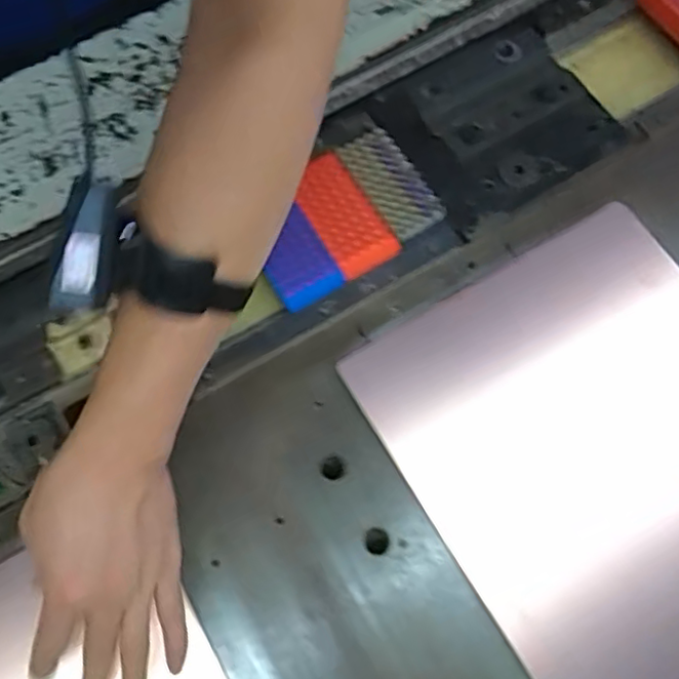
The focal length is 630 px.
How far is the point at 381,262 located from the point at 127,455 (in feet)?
0.906

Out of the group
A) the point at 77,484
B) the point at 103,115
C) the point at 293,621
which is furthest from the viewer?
the point at 103,115

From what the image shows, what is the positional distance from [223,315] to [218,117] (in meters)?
0.106

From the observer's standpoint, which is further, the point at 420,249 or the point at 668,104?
the point at 668,104

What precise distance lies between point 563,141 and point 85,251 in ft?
1.454

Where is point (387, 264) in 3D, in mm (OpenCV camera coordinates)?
(38, -66, 548)

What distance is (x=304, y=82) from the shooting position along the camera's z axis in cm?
28.3

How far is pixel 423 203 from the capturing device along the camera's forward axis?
548 mm

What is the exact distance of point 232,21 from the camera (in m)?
0.272

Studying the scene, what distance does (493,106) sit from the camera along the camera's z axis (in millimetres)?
590

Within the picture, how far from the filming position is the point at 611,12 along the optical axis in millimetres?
631

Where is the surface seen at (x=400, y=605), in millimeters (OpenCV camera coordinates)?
(40, 188, 475)

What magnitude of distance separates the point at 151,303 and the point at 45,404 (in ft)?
0.794

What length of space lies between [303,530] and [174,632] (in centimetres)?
11.8

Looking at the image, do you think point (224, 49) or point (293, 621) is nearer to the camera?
point (224, 49)

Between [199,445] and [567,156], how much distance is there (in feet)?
1.319

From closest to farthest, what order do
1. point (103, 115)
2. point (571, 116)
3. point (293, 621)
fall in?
point (293, 621) < point (103, 115) < point (571, 116)

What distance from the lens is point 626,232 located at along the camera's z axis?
56.2 cm

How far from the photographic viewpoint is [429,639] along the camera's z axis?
0.471 m

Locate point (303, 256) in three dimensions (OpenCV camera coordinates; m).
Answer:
(-0.033, -0.070, 0.530)

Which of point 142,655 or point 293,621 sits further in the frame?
point 293,621

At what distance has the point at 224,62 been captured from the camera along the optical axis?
280 mm

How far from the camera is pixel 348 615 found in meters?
0.469
